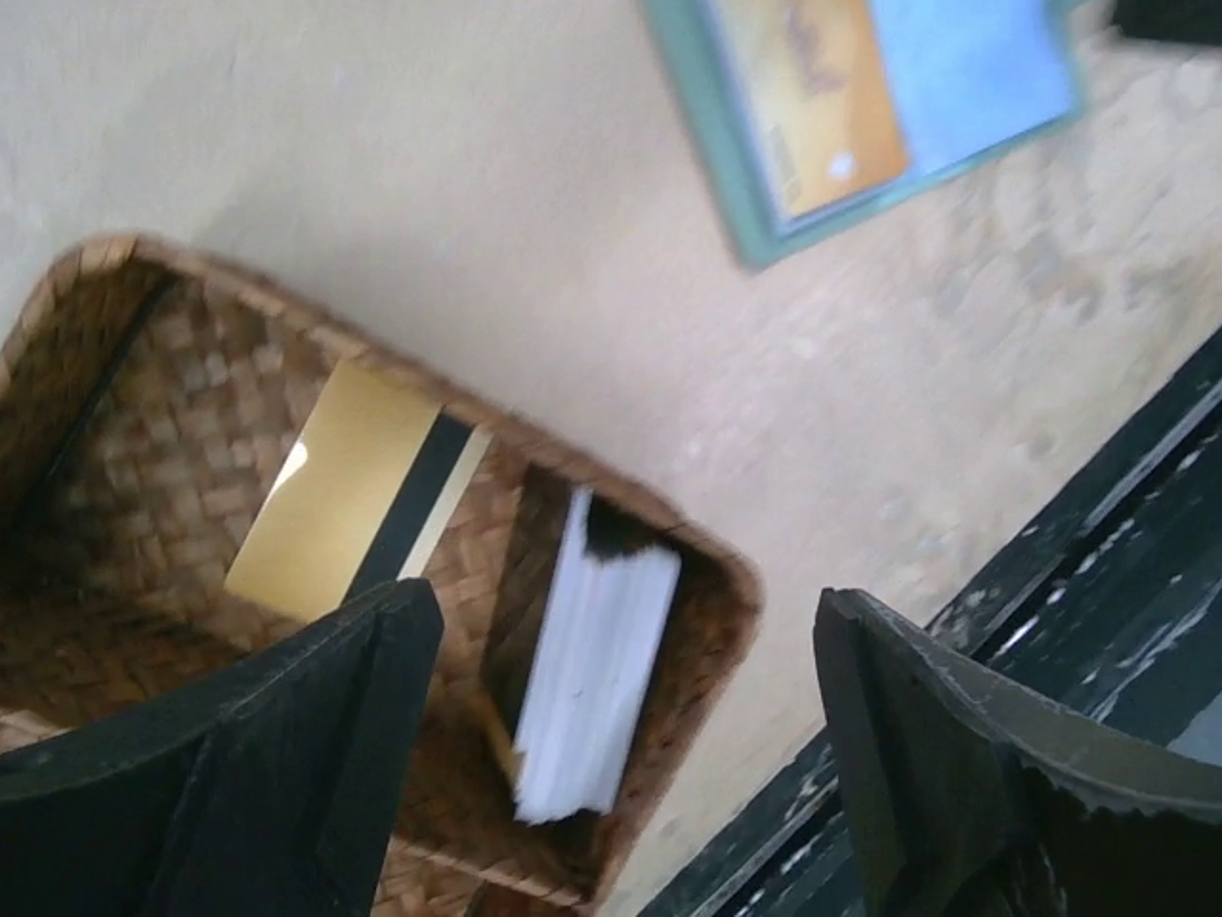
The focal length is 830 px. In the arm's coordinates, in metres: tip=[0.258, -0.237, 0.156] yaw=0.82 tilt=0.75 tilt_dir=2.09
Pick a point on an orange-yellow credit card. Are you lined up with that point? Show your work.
Orange-yellow credit card: pixel (799, 42)
Spot straight below the gripper: (532, 484)
Gap right in the picture ≈ 0.094 m
Gap up in the picture ≈ 0.152 m
Picture right, in the arm's axes = (cos(yaw), sin(yaw)) = (cos(0.82), sin(0.82)) = (0.682, 0.731)
Picture up, in the arm's axes = (-sin(yaw), cos(yaw)) = (-0.731, 0.682)
Move = gap right × picture right + gap up × picture up = 0.094 × (0.682, 0.731) + 0.152 × (-0.731, 0.682) = (-0.047, 0.172) m
Goal = tip + move = (0.258, -0.237) + (-0.047, 0.172) = (0.211, -0.065) m
Distance to move = √((-0.047)² + 0.172²) = 0.178 m
Lined up (within 0.02 m)? 0.178 ≥ 0.02, so no
